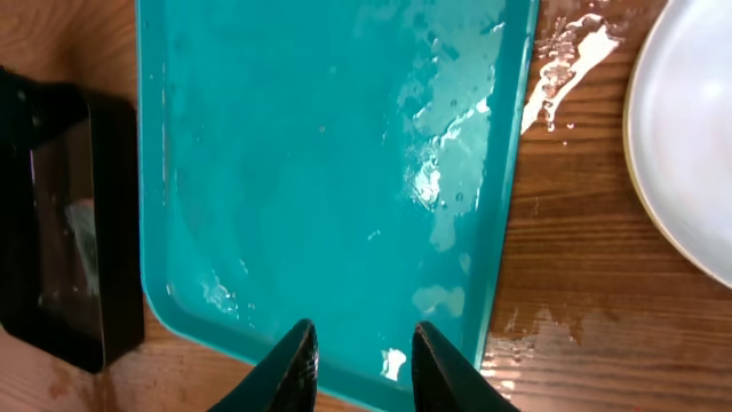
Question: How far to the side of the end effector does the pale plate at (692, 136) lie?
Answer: 0.158 metres right.

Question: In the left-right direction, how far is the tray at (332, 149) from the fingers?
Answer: 0.022 metres left.

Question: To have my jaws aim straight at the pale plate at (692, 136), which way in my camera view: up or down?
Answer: Up.

